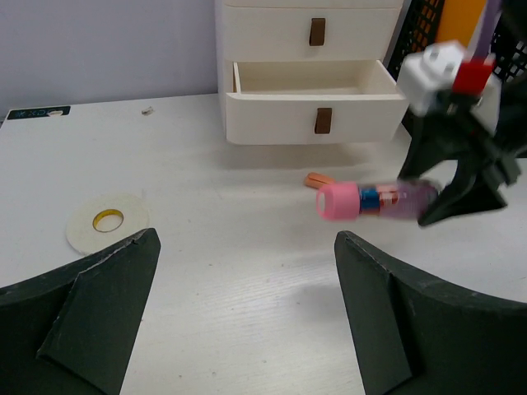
Would a move to the left bring the gripper in line with the pink cap? Write 1 for yes and 0 for no.

0

How far forward must the end effector still travel before its fingertips come level with the white tape roll? No need to be exact.

Around 6 in

How far should you strafe to line up with the white tape roll? No need to be exact.

9 in to the left

how much further does the gripper need to advance to be level with the pink cap
No need to be exact.

Around 5 in

